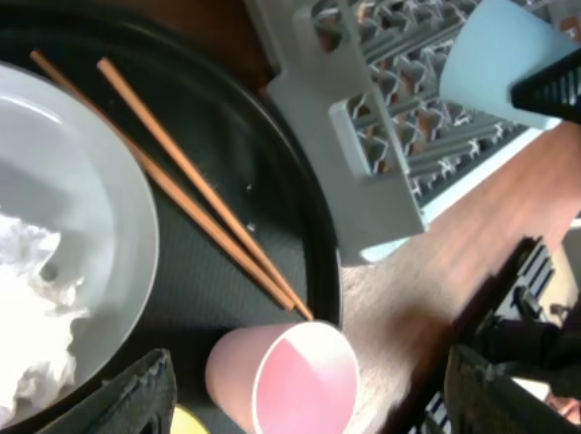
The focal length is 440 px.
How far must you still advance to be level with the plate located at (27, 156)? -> That'd be 16.6 centimetres.
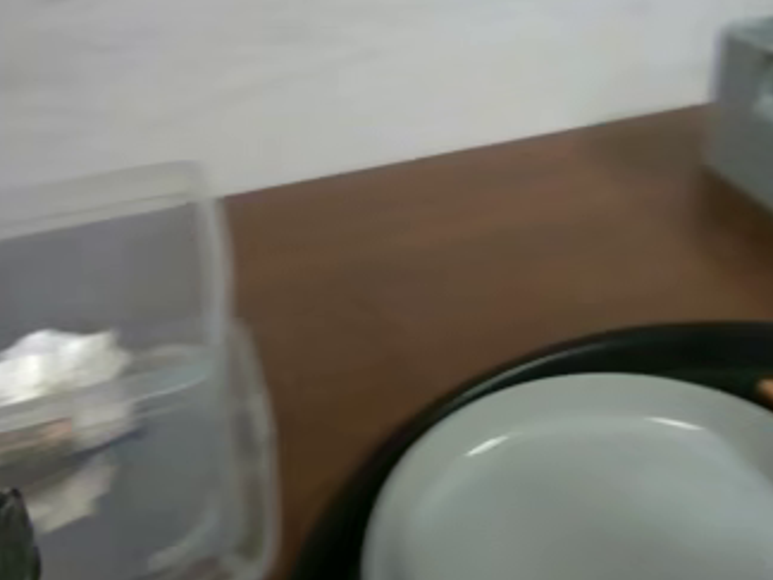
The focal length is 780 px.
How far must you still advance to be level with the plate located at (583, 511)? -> That'd be 16.2 centimetres.
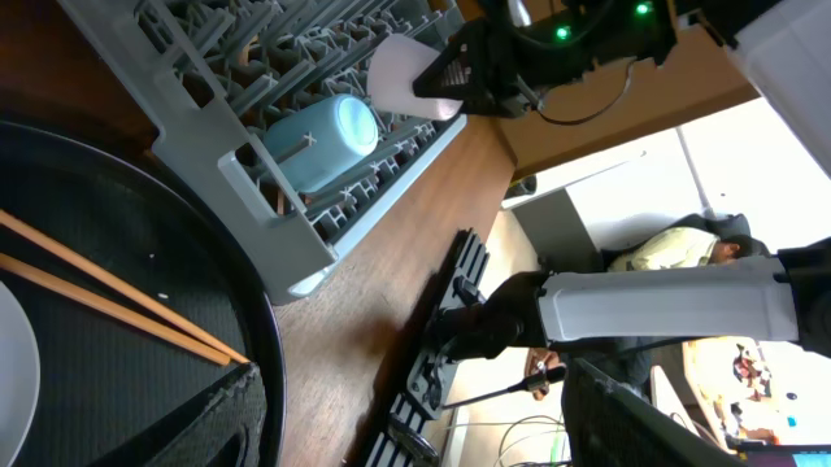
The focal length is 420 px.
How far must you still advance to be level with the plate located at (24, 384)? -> That'd be 10.1 centimetres.
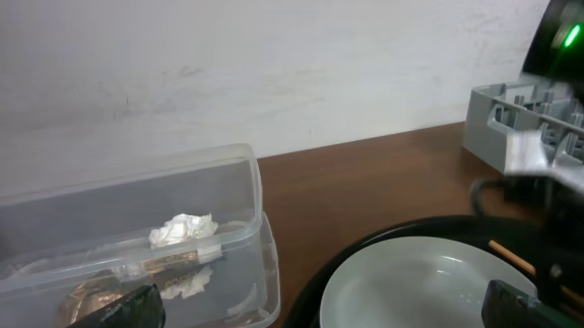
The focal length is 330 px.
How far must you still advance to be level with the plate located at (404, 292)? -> That'd be 16.2 centimetres.
